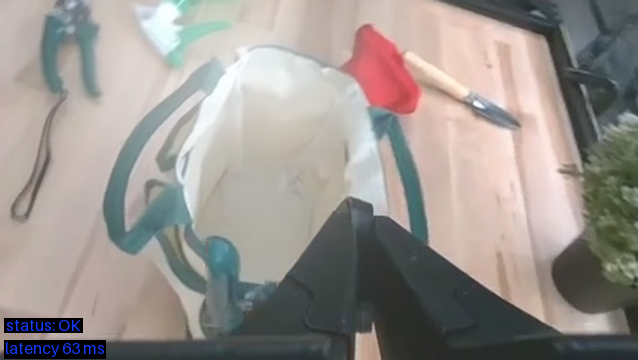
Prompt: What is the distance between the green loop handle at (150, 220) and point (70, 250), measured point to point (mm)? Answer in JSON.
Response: {"value_mm": 163}

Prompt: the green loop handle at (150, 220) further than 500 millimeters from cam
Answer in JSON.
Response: {"value": false}

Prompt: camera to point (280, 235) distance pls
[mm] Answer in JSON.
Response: {"value_mm": 414}

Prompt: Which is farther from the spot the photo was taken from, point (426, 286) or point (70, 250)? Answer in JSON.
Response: {"value": "point (70, 250)"}

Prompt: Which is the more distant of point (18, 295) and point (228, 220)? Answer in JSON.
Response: {"value": "point (228, 220)"}

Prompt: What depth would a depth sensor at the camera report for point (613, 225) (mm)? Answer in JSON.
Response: {"value_mm": 368}

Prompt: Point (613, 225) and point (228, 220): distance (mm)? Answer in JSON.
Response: {"value_mm": 306}

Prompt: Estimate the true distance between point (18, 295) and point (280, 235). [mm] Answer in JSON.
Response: {"value_mm": 196}

